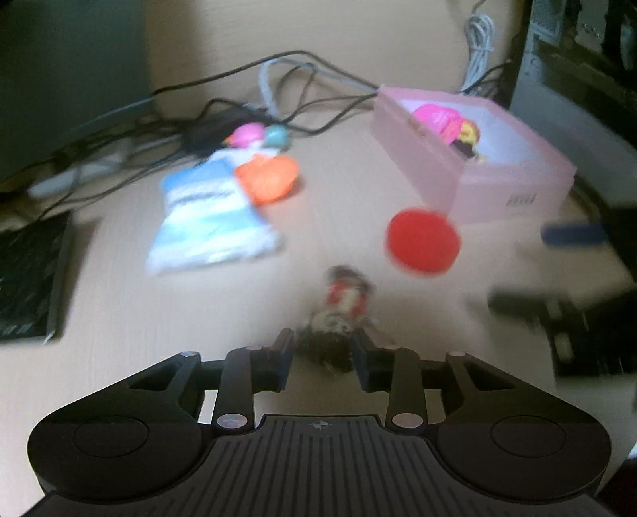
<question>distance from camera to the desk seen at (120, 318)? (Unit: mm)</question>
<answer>181 millimetres</answer>
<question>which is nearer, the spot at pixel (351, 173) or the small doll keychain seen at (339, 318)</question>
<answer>The small doll keychain seen at (339, 318)</answer>
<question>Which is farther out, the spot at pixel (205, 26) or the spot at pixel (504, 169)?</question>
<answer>The spot at pixel (205, 26)</answer>
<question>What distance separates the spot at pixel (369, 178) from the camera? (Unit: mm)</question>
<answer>293 millimetres</answer>
